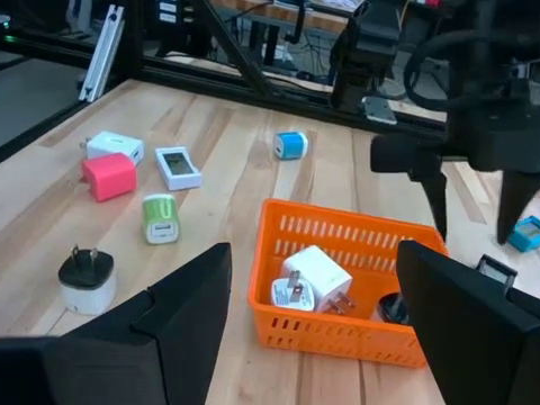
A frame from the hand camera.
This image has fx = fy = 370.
For the slowest grab of the round black-topped plug, should the gripper parked at the right or left edge of the picture be used?

right

Measuring x from the photo's centre, increasing to the right, is the pink block seen at 108,177's horizontal error negative or positive?

negative

If the camera rolled a full turn around its lens axis, which side of the image would the pink block seen at 108,177 be on, right or left?

left

Imagine looking back at the camera from the far side of the scene. Would the green-and-white charger be on your left or right compared to the white blocky plug adapter?

right

If air were blown at the round black-topped plug from the outside inward toward the photo's middle, which way would the round black-topped plug be pushed, left or right?

right

With y measured downward from the top of the image, whose center has the lower y number, the pink block seen at 108,177 or the round black-topped plug?

the pink block

